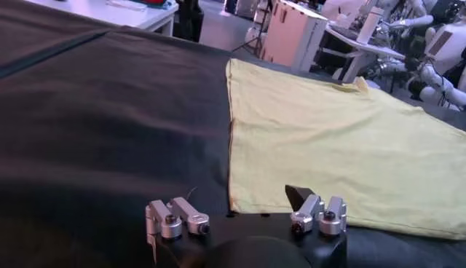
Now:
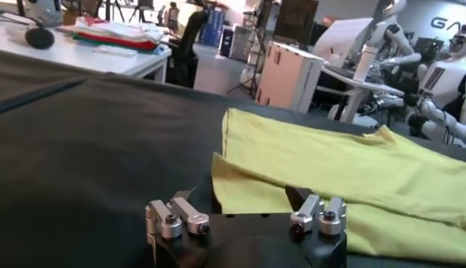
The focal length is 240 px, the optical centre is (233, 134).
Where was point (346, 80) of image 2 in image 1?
[349, 42]
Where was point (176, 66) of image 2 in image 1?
[182, 22]
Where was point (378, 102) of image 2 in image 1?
[381, 66]
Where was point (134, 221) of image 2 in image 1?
[165, 134]
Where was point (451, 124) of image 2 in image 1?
[448, 90]
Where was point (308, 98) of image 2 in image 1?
[309, 59]
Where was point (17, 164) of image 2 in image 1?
[76, 94]
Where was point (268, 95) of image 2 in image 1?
[271, 55]
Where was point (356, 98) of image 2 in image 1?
[358, 61]
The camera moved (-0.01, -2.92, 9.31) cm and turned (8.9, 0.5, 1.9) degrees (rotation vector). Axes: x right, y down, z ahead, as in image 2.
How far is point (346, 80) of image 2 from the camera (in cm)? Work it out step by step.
Same point in image 1: (349, 42)
Lens distortion: small
Corrected for the turn = (349, 42) rotated by (-8.9, -0.5, -1.9) degrees = (339, 79)
Parallax in x = 339 - 346 = -7 px, too small to triangulate
Depth: about 135.6 cm
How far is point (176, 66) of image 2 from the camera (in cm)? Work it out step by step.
Same point in image 1: (182, 22)
Lens distortion: small
Corrected for the turn = (182, 22) rotated by (-8.9, -0.5, -1.9) degrees = (180, 66)
Parallax in x = 180 - 176 = 4 px, too small to triangulate
Depth: about 175.3 cm
